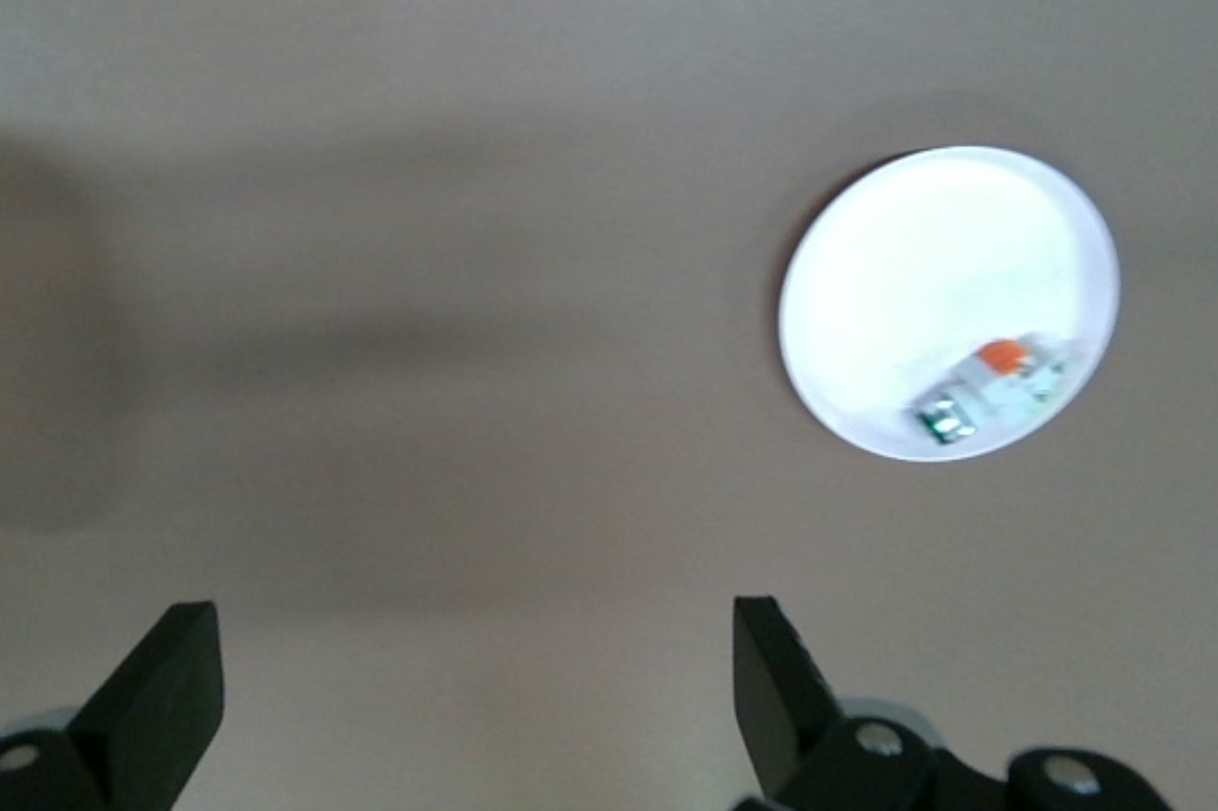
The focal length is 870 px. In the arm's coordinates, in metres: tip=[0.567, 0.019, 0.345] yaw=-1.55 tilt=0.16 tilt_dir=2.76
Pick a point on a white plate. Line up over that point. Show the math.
White plate: pixel (951, 251)
Going straight down, the gripper lands at: (548, 242)
Error right in the image ≈ 0.227 m
Error up in the image ≈ -0.004 m
Image right, in the arm's axes = (cos(yaw), sin(yaw)) = (cos(-1.55), sin(-1.55)) = (0.021, -1.000)
Image up, in the arm's axes = (-sin(yaw), cos(yaw)) = (1.000, 0.021)
Move = error right × image right + error up × image up = 0.227 × (0.021, -1.000) + (-0.004) × (1.000, 0.021) = (0.001, -0.227) m
Goal = tip + move = (0.567, 0.019) + (0.001, -0.227) = (0.568, -0.208) m
Length of the move = √(0.001² + (-0.227)²) = 0.227 m
Lined up before the move (within 0.02 m)? 0.227 ≥ 0.02, so no
